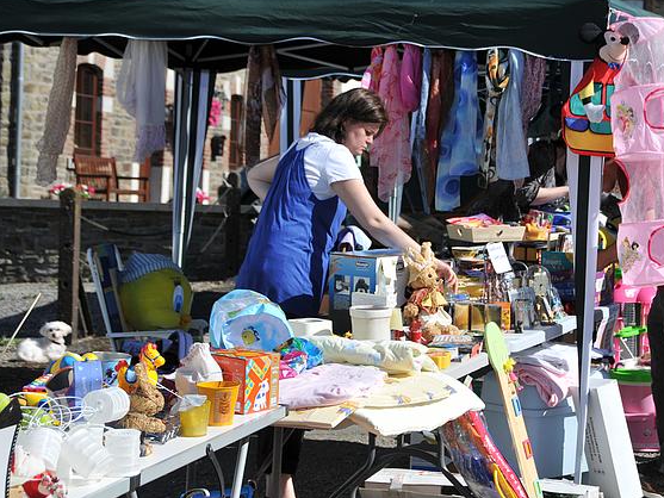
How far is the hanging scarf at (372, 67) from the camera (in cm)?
616.4
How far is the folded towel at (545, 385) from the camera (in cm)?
448.8
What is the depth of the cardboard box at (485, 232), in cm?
493.8
